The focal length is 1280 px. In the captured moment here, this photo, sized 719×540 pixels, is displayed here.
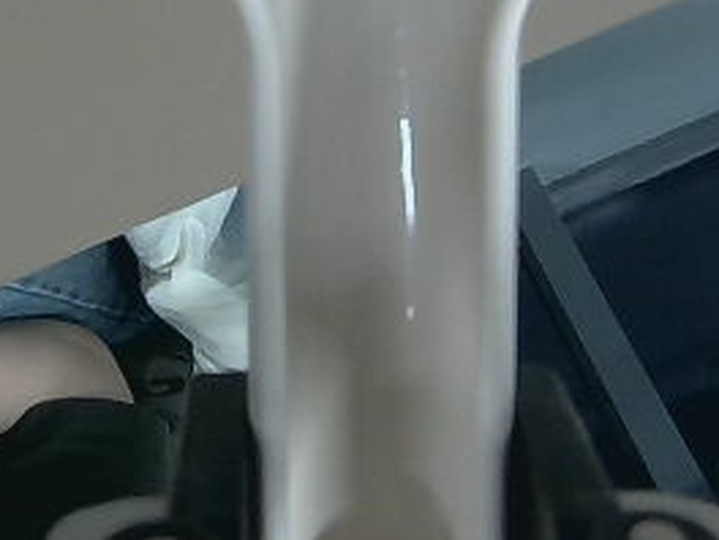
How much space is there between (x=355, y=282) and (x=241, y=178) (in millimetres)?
474

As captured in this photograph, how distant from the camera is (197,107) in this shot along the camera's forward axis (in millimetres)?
561

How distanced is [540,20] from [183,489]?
495 millimetres

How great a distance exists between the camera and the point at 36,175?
562mm

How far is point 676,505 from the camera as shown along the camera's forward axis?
0.121 meters

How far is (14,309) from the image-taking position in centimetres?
92.7

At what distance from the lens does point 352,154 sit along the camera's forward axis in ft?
0.467

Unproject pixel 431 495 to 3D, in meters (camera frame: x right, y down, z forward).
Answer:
(0.008, 0.024, 0.144)

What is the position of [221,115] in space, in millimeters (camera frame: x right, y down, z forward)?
(-62, -70, 571)

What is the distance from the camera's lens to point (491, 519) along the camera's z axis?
14.3 cm

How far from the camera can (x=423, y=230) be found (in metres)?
0.142

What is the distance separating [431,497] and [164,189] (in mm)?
471

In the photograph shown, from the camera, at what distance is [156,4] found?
0.504 meters

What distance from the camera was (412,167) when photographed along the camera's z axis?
0.466ft

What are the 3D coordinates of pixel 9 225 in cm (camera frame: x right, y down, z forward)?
(-16.2, -2.1, 58.4)

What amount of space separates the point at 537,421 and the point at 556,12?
0.473m

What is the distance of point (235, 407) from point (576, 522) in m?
0.040
